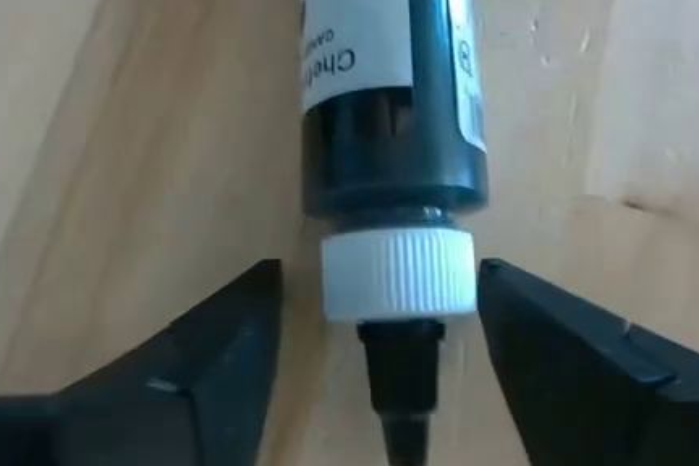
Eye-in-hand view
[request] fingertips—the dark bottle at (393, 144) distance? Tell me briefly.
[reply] Around 3.6 cm to the dark bottle.
